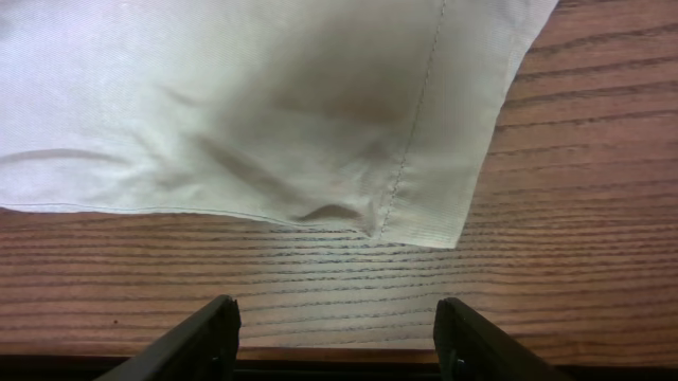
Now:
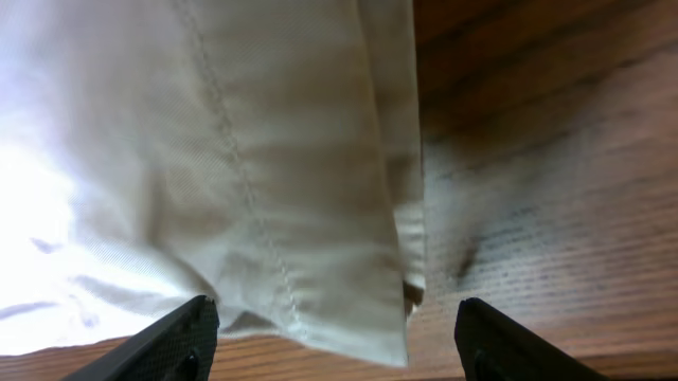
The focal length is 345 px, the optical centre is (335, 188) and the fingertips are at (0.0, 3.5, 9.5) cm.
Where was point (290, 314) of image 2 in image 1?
[389, 198]
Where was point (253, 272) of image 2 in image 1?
[382, 160]
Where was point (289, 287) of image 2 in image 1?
[399, 177]
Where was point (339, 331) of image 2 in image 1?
[420, 214]
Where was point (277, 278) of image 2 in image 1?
[394, 169]
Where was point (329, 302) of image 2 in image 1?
[422, 193]
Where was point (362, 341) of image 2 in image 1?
[435, 222]
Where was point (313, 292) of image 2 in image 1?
[414, 184]
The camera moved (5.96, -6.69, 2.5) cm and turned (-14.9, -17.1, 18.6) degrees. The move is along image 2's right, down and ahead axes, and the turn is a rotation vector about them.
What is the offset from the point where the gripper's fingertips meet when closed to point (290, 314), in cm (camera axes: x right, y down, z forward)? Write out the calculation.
Match in image 1: (389, 198)
Lens distortion: small
Corrected for the turn = (389, 198) rotated by (14.9, 17.1, -18.6) degrees = (491, 65)
Shift in y = 65 - 314 = -249 px
Pixels from centre = 65 - 188 = -123 px
Depth = (focal length × move down - pixels from centre × move ahead) / shift = (345 × (-6.69) - (-123) × 2.5) / (-249) = (-2308.05 - (-307.5)) / (-249) = -2000.55 / (-249) = 8.0 cm
Right of the camera = (x - centre x) × depth / focal length = (290 - 335) × 8.0 / 345 = -1.0 cm
Down from the camera = (y - centre y) × depth / focal length = (314 - 188) × 8.0 / 345 = 2.9 cm
Offset = (right, down, depth) - fingertips = (-1.0, 2.9, 8.0) - (0.0, 3.5, 9.5) = (-1.0, -0.6, -1.5) cm
Would the fingertips close on that exact spot? maybe
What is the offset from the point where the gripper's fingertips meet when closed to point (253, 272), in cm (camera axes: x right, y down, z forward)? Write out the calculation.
Match in image 1: (382, 160)
Lens distortion: small
Corrected for the turn = (382, 160) rotated by (14.9, 17.1, -18.6) degrees = (471, 25)
Shift in y = 25 - 272 = -247 px
Pixels from centre = 25 - 188 = -163 px
Depth = (focal length × move down - pixels from centre × move ahead) / shift = (345 × (-6.69) - (-163) × 2.5) / (-247) = (-2308.05 - (-407.5)) / (-247) = -1900.55 / (-247) = 7.7 cm
Right of the camera = (x - centre x) × depth / focal length = (253 - 335) × 7.7 / 345 = -1.8 cm
Down from the camera = (y - centre y) × depth / focal length = (272 - 188) × 7.7 / 345 = 1.9 cm
Offset = (right, down, depth) - fingertips = (-1.8, 1.9, 7.7) - (0.0, 3.5, 9.5) = (-1.8, -1.6, -1.8) cm
Would the fingertips close on that exact spot? no
